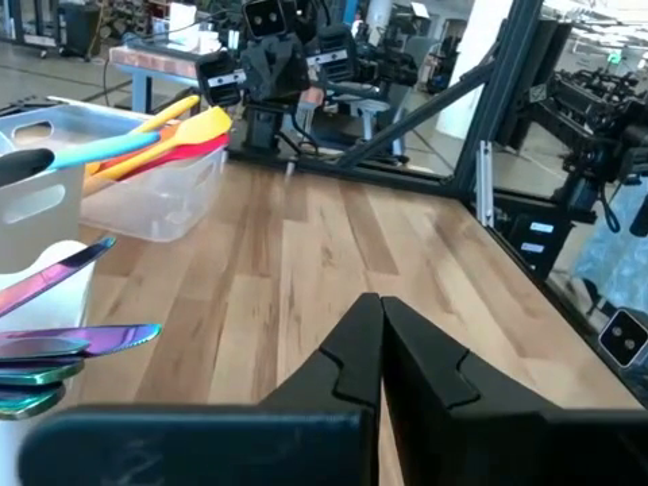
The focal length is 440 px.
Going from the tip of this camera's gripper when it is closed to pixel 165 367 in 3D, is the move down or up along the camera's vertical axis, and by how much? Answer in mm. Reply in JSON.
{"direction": "down", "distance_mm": 60}

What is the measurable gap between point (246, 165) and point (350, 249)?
24.1 centimetres

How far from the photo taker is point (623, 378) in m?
0.372

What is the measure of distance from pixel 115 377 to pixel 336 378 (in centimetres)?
25.0

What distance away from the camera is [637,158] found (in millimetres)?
755

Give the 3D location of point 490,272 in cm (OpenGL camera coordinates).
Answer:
(18.7, -3.3, -48.3)

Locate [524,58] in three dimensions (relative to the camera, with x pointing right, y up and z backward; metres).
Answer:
(0.323, 0.297, -0.690)

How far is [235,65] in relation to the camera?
543mm

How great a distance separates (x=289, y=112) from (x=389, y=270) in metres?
0.367

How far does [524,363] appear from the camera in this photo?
13.95 inches

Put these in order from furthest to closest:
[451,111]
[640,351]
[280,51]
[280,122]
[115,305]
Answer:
[451,111]
[280,122]
[280,51]
[640,351]
[115,305]

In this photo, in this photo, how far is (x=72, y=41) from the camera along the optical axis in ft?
12.238

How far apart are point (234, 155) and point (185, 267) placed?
0.317 m

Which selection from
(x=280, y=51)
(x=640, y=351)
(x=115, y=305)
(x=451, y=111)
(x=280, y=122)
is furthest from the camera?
(x=451, y=111)

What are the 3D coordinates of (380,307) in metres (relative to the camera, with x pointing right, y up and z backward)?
(0.012, -0.014, -0.096)

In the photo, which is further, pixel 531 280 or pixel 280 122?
pixel 280 122

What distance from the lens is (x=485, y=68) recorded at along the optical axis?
2.311ft

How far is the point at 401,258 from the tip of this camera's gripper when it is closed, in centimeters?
37.0

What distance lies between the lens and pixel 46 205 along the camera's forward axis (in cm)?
36.1

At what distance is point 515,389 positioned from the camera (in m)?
0.061

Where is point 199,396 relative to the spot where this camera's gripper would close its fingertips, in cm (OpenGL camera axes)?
(-9.0, -7.4, -16.0)

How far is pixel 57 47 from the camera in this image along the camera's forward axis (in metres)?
3.746

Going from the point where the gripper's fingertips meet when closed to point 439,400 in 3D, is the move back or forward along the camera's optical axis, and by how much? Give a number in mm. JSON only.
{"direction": "back", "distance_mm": 49}

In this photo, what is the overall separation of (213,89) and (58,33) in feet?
13.391

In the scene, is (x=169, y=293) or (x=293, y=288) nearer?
(x=169, y=293)

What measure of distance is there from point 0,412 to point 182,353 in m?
0.144
